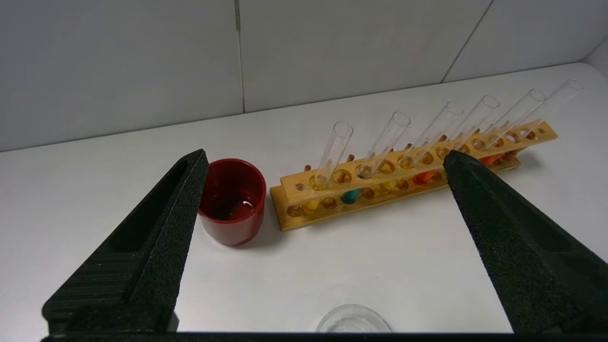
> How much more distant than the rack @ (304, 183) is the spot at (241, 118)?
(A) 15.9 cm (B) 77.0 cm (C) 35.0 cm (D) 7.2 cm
A
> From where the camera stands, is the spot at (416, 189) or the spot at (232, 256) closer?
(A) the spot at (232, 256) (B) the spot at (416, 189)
A
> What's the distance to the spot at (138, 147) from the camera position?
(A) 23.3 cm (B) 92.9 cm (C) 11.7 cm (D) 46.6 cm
D
